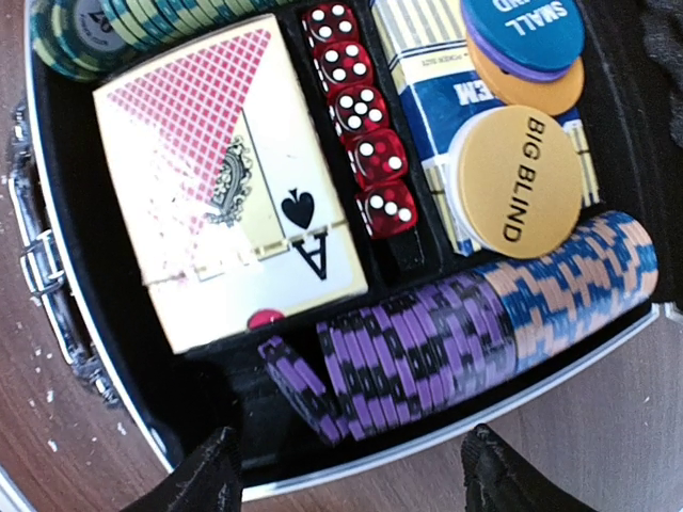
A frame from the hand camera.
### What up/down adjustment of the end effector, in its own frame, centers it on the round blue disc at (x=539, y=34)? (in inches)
up 4.5 in

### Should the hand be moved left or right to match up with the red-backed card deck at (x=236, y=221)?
left

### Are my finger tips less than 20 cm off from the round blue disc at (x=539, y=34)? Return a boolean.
true

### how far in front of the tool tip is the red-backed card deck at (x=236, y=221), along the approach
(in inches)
approximately 1.3 in

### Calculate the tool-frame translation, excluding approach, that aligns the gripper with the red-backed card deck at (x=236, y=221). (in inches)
left 1.3 in, up 2.2 in

